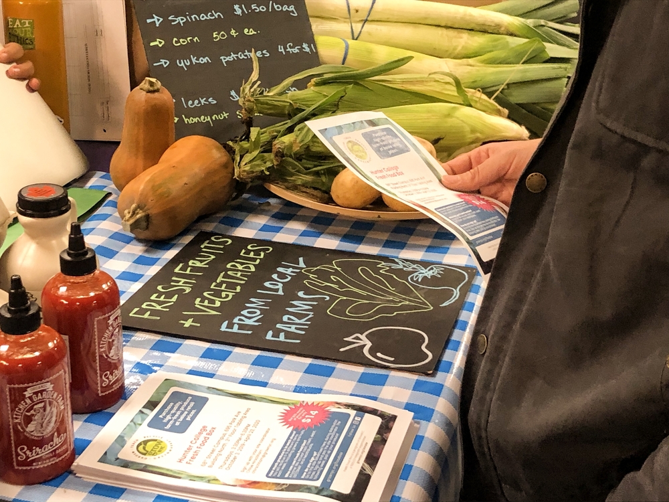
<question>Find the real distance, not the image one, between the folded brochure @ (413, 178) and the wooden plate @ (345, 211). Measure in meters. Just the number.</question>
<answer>0.17</answer>
